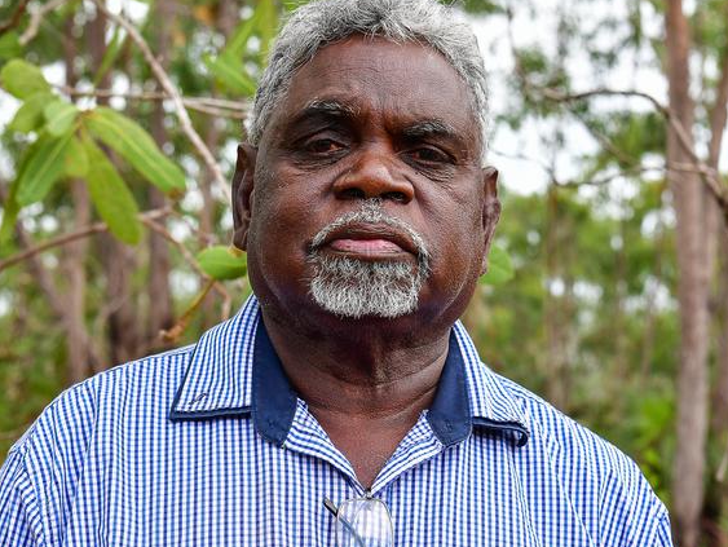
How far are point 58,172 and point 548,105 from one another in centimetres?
794

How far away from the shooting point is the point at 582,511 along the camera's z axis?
160 cm

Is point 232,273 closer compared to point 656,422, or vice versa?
point 232,273

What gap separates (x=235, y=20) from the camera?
22.2ft

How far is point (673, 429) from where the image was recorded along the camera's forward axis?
10.2 m

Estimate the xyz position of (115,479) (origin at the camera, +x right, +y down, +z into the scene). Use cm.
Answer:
(-36, 30, 148)

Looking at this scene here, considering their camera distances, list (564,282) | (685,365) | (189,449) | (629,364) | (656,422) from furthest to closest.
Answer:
1. (629,364)
2. (564,282)
3. (656,422)
4. (685,365)
5. (189,449)

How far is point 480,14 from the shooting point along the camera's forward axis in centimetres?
991

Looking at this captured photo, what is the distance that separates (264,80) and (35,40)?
6.87 metres

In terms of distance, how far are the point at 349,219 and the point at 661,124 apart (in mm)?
8809

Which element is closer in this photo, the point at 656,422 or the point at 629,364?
the point at 656,422

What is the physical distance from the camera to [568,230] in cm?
1367

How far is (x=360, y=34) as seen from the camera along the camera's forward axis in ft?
5.43

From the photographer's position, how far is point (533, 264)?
1518 centimetres

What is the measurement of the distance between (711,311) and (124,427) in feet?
29.6

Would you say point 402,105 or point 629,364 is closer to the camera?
point 402,105

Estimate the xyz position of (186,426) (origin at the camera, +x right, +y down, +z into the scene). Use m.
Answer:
(-0.27, 0.23, 1.57)

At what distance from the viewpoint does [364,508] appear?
1.50 m

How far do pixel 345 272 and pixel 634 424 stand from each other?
30.9 ft

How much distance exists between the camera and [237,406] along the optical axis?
1.58 metres

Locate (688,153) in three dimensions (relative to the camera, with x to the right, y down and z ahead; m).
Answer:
(0.91, -0.34, 2.85)

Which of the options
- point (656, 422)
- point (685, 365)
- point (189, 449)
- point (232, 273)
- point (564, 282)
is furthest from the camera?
point (564, 282)

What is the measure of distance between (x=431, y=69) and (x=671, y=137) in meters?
6.08
